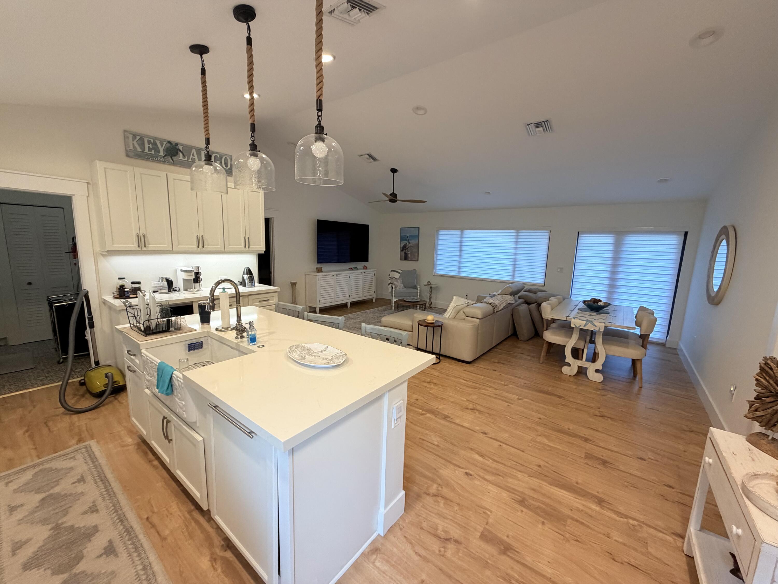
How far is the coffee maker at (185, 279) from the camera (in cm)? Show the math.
Edges: (184, 266), (186, 293)
Real size ≈ 34.8 cm
Apparent size = √((186 − 184)² + (293 − 266)²) = 27 px
Focal length ≈ 310 px
Distance = focal length × real size ÷ apparent size = 310 × 34.8 ÷ 27 = 399.6 cm
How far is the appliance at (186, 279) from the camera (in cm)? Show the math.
Edges: (184, 266), (186, 293)
Real size ≈ 34.9 cm
Apparent size = √((186 − 184)² + (293 − 266)²) = 27 px
Distance = focal length × real size ÷ apparent size = 310 × 34.9 ÷ 27 = 400.7 cm
